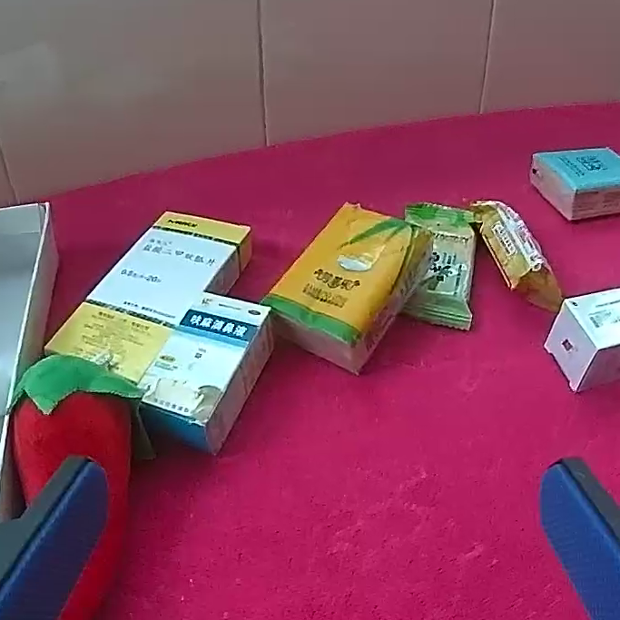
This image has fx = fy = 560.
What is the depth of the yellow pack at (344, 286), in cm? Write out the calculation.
Real size ≈ 7.5 cm
Endpoints: (304, 346), (391, 217)
Size in pixels = √((391 - 304)² + (346 - 217)²) = 156 px
Depth = focal length × real size / size in pixels = 560 × 7.5 / 156 = 26.9 cm
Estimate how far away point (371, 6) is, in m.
0.373
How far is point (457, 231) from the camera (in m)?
0.318
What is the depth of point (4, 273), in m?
0.302
